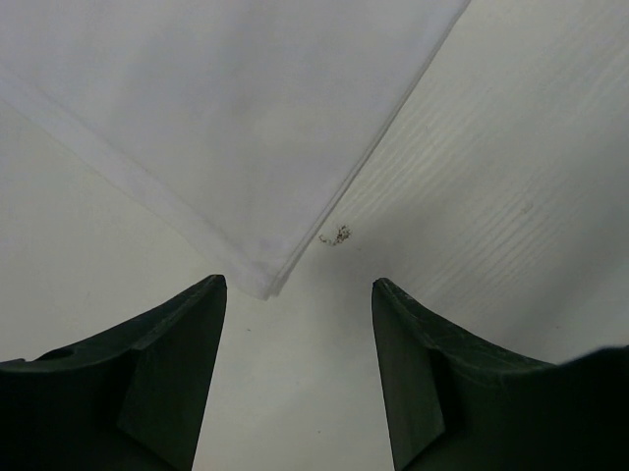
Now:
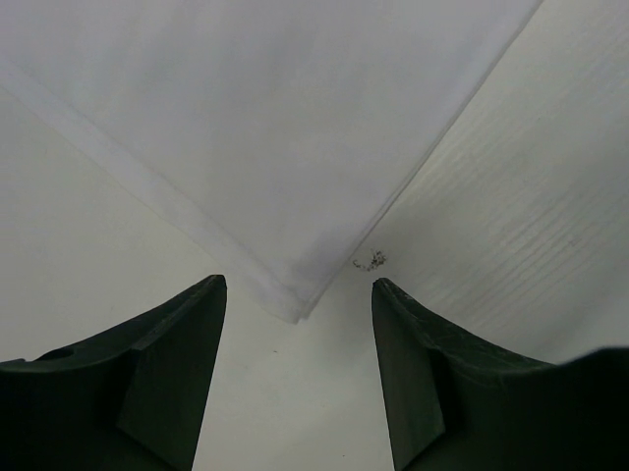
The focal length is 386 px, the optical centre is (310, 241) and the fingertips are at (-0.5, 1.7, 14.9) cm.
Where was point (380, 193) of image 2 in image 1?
[342, 169]
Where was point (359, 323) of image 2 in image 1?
[328, 296]
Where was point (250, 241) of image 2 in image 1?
[221, 222]
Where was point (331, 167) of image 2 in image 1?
[295, 145]
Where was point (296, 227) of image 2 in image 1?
[264, 205]
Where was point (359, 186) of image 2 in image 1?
[321, 163]
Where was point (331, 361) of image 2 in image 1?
[303, 336]
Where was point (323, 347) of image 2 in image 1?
[295, 323]
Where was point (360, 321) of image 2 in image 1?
[329, 294]
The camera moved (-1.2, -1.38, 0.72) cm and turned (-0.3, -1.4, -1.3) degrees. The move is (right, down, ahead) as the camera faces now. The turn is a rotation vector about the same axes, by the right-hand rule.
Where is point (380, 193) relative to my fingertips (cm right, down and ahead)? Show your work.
Same point in image 1: (342, 169)
Lens distortion: small
Without the rotation = (342, 169) rotated by (0.3, 1.4, 1.3) degrees = (353, 168)
Shift in x = 353 − 380 = -27 px
Pixels from centre = 353 − 310 = 43 px
Depth = (focal length × move right − pixels from centre × move ahead) ÷ shift = (386 × (-1.2) − 43 × 0.72) ÷ (-27) = (-463.2 − 30.96) ÷ (-27) = -494.16 ÷ (-27) = 18.3 cm
Right of the camera = (x − centre x) × depth ÷ focal length = (380 − 310) × 18.3 ÷ 386 = 3.3 cm
Down from the camera = (y − centre y) × depth ÷ focal length = (193 − 241) × 18.3 ÷ 386 = -2.3 cm
Offset = (right, down, depth) − fingertips = (3.3, -2.3, 18.3) − (-0.5, 1.7, 14.9) = (3.8, -4.0, 3.4) cm
Between the fingers? no
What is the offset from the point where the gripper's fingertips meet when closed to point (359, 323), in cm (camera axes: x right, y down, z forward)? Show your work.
Same point in image 1: (328, 296)
Lens distortion: small
Without the rotation = (328, 296) rotated by (0.3, 1.4, 1.3) degrees = (336, 295)
Shift in y = 295 − 323 = -28 px
Pixels from centre = 295 − 241 = 54 px
Depth = (focal length × move down − pixels from centre × move ahead) ÷ shift = (386 × (-1.38) − 54 × 0.72) ÷ (-28) = (-532.68 − 38.88) ÷ (-28) = -571.56 ÷ (-28) = 20.4 cm
Right of the camera = (x − centre x) × depth ÷ focal length = (359 − 310) × 20.4 ÷ 386 = 2.6 cm
Down from the camera = (y − centre y) × depth ÷ focal length = (323 − 241) × 20.4 ÷ 386 = 4.3 cm
Offset = (right, down, depth) − fingertips = (2.6, 4.3, 20.4) − (-0.5, 1.7, 14.9) = (3.1, 2.6, 5.5) cm
Between the fingers? no
